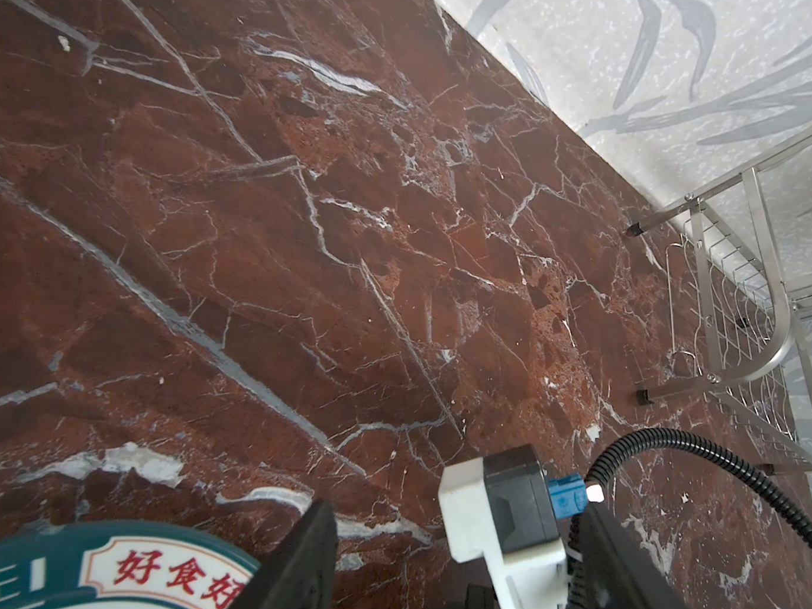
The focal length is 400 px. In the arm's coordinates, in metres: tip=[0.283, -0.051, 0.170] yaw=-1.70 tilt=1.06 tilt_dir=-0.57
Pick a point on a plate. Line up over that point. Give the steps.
Plate: at (93, 587)
Where the gripper would land: (281, 511)
Offset right in the picture ≈ -0.069 m
Offset up in the picture ≈ -0.023 m
Picture right, in the arm's axes = (cos(yaw), sin(yaw)) = (cos(-1.70), sin(-1.70)) = (-0.129, -0.992)
Picture up, in the arm's axes = (-sin(yaw), cos(yaw)) = (0.992, -0.129)
Move = offset right × picture right + offset up × picture up = -0.069 × (-0.129, -0.992) + (-0.023) × (0.992, -0.129) = (-0.014, 0.071) m
Goal = tip + move = (0.283, -0.051) + (-0.014, 0.071) = (0.269, 0.020) m
Distance to move = √((-0.014)² + 0.071²) = 0.072 m
Lined up to begin with (within 0.02 m)? 0.072 ≥ 0.02, so no
